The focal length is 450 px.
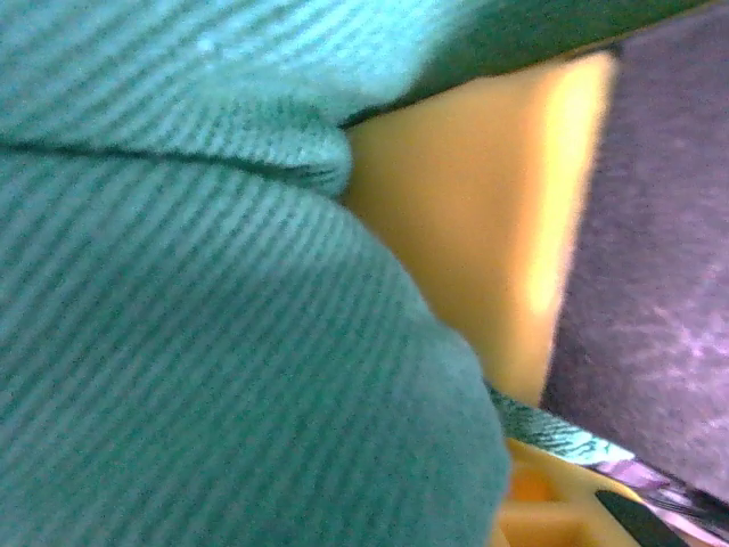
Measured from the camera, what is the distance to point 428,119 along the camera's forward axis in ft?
0.196

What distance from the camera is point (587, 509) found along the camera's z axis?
0.057 meters

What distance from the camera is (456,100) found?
57mm

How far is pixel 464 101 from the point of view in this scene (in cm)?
5.6

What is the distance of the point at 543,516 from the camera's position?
0.186ft
